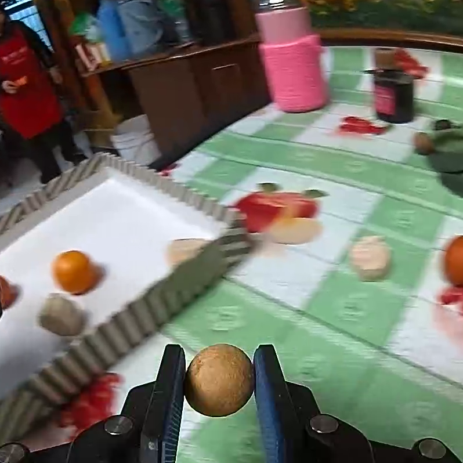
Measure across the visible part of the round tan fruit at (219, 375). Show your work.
Real size: about 2.4 cm
Endpoints: (219, 343), (219, 417)
Size in the image = 417 - 343 = 74 px
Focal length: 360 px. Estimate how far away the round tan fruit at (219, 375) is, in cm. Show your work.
Depth = focal length * real size / size in the image = 360 * 2.4 / 74 = 11.7 cm
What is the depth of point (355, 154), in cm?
33.8
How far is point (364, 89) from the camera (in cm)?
47.0
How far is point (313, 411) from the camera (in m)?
0.09
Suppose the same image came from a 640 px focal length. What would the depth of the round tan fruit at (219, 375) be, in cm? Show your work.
Depth = focal length * real size / size in the image = 640 * 2.4 / 74 = 20.8 cm
